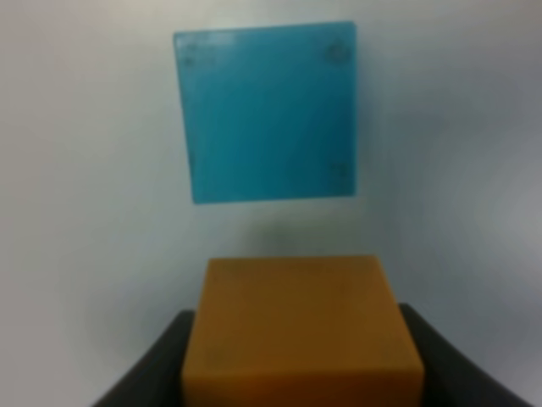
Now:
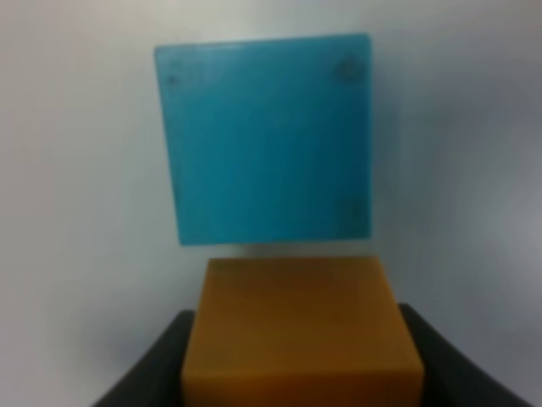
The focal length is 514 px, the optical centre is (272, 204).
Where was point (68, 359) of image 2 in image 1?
[82, 322]
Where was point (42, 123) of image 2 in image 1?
[61, 105]
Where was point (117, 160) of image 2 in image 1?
[128, 139]
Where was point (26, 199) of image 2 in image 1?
[46, 174]
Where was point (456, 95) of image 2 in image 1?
[427, 79]
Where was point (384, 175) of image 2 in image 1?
[366, 150]
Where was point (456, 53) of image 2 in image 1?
[427, 42]
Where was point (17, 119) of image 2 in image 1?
[39, 102]
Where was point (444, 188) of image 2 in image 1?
[418, 162]
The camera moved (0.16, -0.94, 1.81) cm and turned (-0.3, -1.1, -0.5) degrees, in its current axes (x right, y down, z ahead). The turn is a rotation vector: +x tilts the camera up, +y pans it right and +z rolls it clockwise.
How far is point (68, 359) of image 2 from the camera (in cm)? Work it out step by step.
In image 1: (82, 322)
Lens distortion: small
Without the rotation = (82, 322) rotated by (0.3, 1.1, 0.5) degrees = (92, 317)
Parallax in y = 317 - 359 = -42 px
Pixels from centre = 317 - 204 = 113 px
Depth = (focal length * move down - pixels from centre * move ahead) / parallax = (514 * (-0.94) - 113 * 1.81) / (-42) = (-483.16 - 204.53) / (-42) = -687.69 / (-42) = 16.4 cm
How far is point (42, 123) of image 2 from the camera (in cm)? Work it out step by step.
In image 1: (61, 105)
Lens distortion: small
Without the rotation = (61, 105) rotated by (0.3, 1.1, 0.5) degrees = (73, 101)
Parallax in x = 73 - 42 = 31 px
Pixels from centre = 73 - 272 = -199 px
Depth = (focal length * move right - pixels from centre * move ahead) / parallax = (514 * 0.16 - (-199) * 1.81) / 31 = (82.24 - (-360.19)) / 31 = 442.43 / 31 = 14.3 cm
